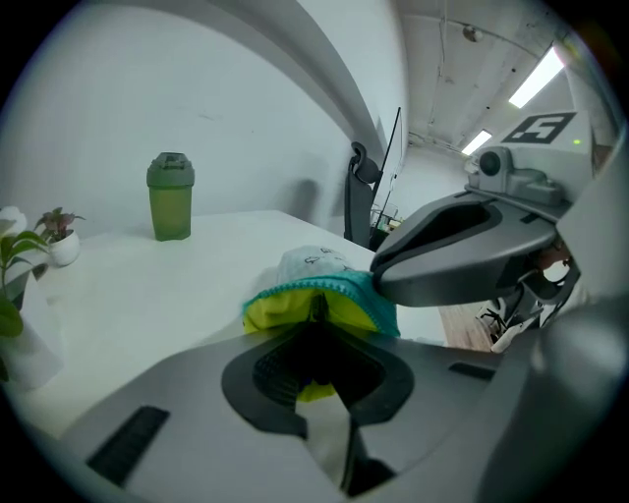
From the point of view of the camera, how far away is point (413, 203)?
2.852 meters

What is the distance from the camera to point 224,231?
307mm

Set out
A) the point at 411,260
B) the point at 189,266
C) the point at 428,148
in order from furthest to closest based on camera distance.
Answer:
1. the point at 428,148
2. the point at 189,266
3. the point at 411,260

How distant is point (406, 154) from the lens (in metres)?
2.942

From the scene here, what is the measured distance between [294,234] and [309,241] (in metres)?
0.049

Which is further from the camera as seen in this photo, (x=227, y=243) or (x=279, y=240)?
(x=279, y=240)

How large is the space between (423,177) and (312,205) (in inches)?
133.40

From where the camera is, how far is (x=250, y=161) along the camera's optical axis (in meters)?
0.482

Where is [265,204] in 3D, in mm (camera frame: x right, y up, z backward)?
(-217, 206, -648)

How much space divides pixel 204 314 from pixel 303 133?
0.801m

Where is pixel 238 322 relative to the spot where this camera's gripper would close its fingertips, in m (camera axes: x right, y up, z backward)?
(-0.083, -0.020, -0.022)

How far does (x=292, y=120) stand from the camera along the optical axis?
525 mm

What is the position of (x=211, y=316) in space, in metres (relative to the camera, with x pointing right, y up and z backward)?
(-0.103, -0.068, -0.126)

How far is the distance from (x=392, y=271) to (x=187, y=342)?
0.548 ft

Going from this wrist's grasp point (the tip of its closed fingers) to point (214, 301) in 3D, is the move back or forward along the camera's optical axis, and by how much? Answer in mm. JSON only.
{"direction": "forward", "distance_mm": 34}

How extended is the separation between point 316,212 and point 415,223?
3.352ft

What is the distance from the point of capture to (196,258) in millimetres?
196

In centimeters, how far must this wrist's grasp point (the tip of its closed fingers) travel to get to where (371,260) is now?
29.5

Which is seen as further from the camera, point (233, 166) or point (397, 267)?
point (233, 166)

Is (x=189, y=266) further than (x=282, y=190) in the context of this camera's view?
No

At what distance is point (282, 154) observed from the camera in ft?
1.923

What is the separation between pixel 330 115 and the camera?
68.6 centimetres

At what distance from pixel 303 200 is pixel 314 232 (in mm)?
481

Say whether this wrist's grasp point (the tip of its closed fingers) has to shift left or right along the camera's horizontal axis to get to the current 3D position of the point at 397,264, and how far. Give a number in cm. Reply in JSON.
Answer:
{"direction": "right", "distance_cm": 3.5}

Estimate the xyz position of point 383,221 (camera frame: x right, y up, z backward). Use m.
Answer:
(1.122, 0.447, -2.209)

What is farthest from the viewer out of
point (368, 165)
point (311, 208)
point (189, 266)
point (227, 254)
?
point (311, 208)

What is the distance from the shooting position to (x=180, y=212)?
0.207m
